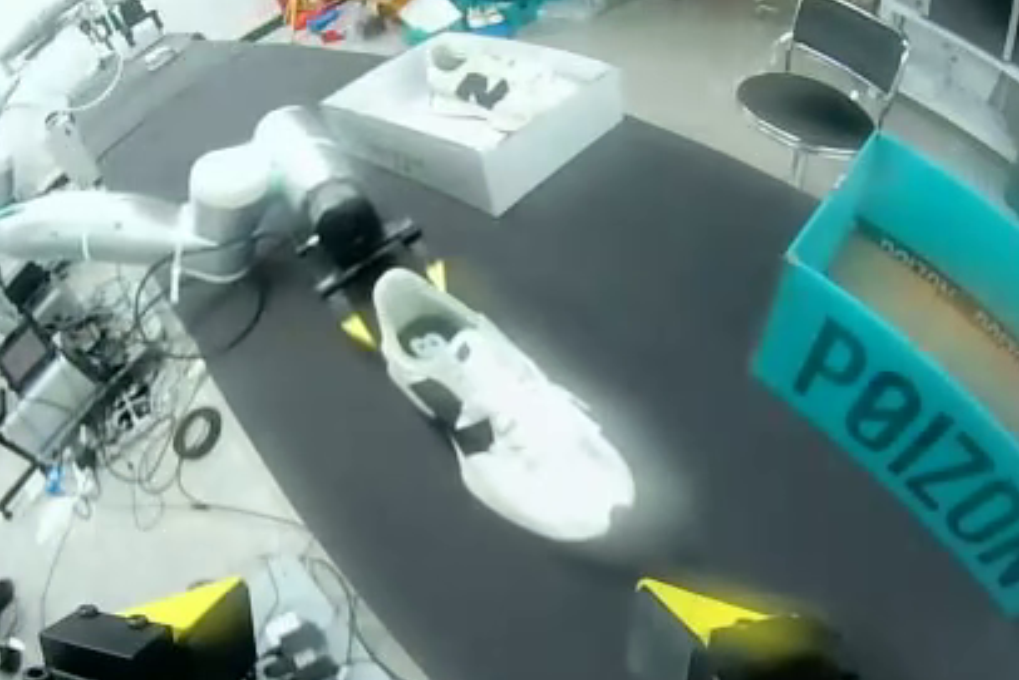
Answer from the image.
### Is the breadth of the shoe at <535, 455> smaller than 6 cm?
no

